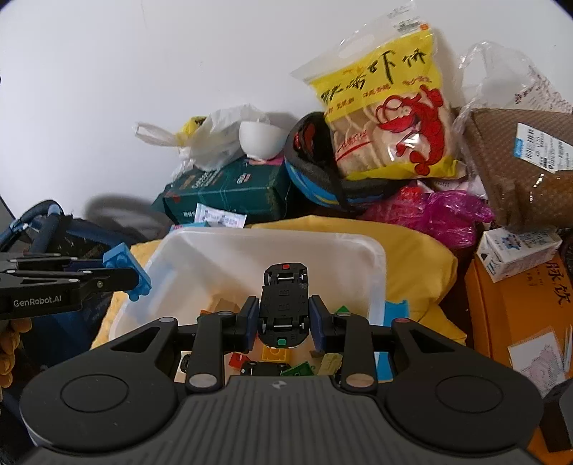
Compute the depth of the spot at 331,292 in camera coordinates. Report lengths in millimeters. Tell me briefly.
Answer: The camera sees the spot at 331,292 at a depth of 328 mm.
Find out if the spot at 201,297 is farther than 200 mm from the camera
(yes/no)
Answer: yes
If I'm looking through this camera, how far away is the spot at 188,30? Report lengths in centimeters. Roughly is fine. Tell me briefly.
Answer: The spot at 188,30 appears at a camera distance of 42 cm.
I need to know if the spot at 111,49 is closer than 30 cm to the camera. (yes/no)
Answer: no
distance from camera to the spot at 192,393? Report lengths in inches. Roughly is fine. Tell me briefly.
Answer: The distance from the camera to the spot at 192,393 is 2 in.
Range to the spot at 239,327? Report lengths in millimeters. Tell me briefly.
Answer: From where the picture was taken, the spot at 239,327 is about 94 mm away.
